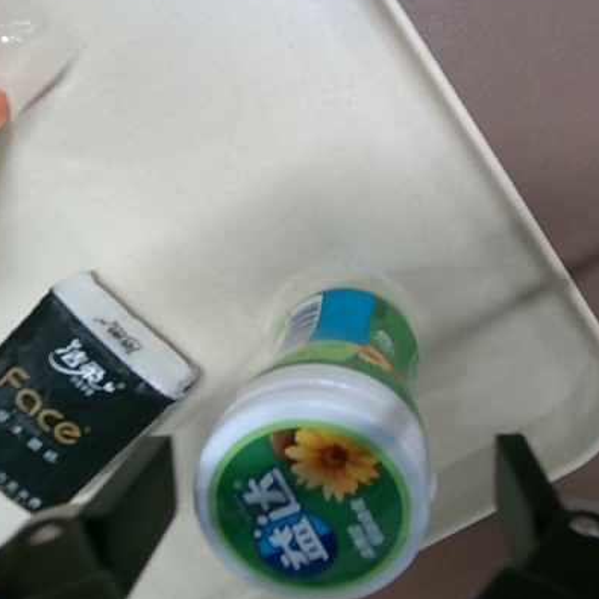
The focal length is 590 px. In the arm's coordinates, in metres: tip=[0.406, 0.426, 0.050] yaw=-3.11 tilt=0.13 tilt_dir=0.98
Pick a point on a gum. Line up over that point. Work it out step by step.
Gum: pixel (317, 478)
Spot straight below the gripper: (340, 444)
Gap right in the picture ≈ -0.002 m
Gap up in the picture ≈ 0.006 m (as if seen from straight overhead; perspective puts the point's pixel below the landing spot)
Picture right, in the arm's axes = (cos(yaw), sin(yaw)) = (cos(-3.11), sin(-3.11)) = (-1.000, -0.032)
Picture up, in the arm's axes = (-sin(yaw), cos(yaw)) = (0.032, -1.000)
Move = gap right × picture right + gap up × picture up = -0.002 × (-1.000, -0.032) + 0.006 × (0.032, -1.000) = (0.002, -0.006) m
Target = tip + move = (0.406, 0.426) + (0.002, -0.006) = (0.408, 0.420) m
Length of the move = √(0.002² + (-0.006)²) = 0.006 m
Already lined up (within 0.02 m)? 0.006 < 0.02, so yes
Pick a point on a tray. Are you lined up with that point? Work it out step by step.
Tray: pixel (266, 106)
Spot straight below the gripper: (340, 444)
Gap right in the picture ≈ -0.029 m
Gap up in the picture ≈ 0.087 m
Picture right, in the arm's axes = (cos(yaw), sin(yaw)) = (cos(-3.11), sin(-3.11)) = (-1.000, -0.032)
Picture up, in the arm's axes = (-sin(yaw), cos(yaw)) = (0.032, -1.000)
Move = gap right × picture right + gap up × picture up = -0.029 × (-1.000, -0.032) + 0.087 × (0.032, -1.000) = (0.032, -0.086) m
Target = tip + move = (0.406, 0.426) + (0.032, -0.086) = (0.438, 0.340) m
Length of the move = √(0.032² + (-0.086)²) = 0.092 m
Lined up (within 0.02 m)? 0.092 ≥ 0.02, so no
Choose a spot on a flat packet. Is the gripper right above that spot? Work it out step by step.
Flat packet: pixel (61, 387)
Spot straight below the gripper: (340, 444)
Gap right in the picture ≈ -0.096 m
Gap up in the picture ≈ 0.000 m
Picture right, in the arm's axes = (cos(yaw), sin(yaw)) = (cos(-3.11), sin(-3.11)) = (-1.000, -0.032)
Picture up, in the arm's axes = (-sin(yaw), cos(yaw)) = (0.032, -1.000)
Move = gap right × picture right + gap up × picture up = -0.096 × (-1.000, -0.032) + 0.000 × (0.032, -1.000) = (0.096, 0.003) m
Target = tip + move = (0.406, 0.426) + (0.096, 0.003) = (0.502, 0.429) m
Length of the move = √(0.096² + 0.003²) = 0.096 m
Lined up (within 0.02 m)? 0.096 ≥ 0.02, so no
